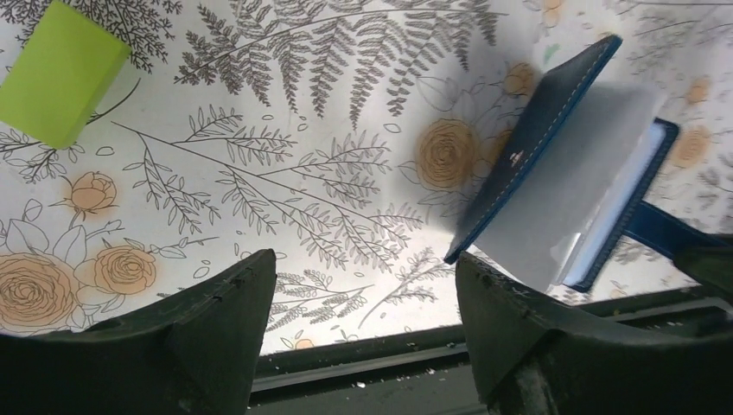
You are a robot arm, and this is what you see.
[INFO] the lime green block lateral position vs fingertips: 0.116 metres to the left
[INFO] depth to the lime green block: 0.139 metres
